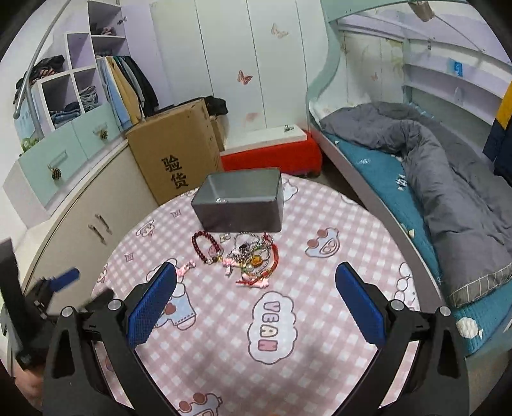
[request] Given a 6.9 centimeters finger opening, is the jewelry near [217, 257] narrow enough?
1: No
2: Yes
[reply] 2
[request] To reach where the tall cardboard box near [175, 149] sits, must the jewelry move closer to the camera or farther from the camera?
1: farther
2: closer
[reply] 1
[request] Does the tall cardboard box near [175, 149] need to be pushed right or left to be horizontally centred in the photo?
1: right
2: left
[reply] 1
[request] The tall cardboard box near [175, 149] is the goal: which vertical direction on screen gets the jewelry there?
1: down
2: up
[reply] 2
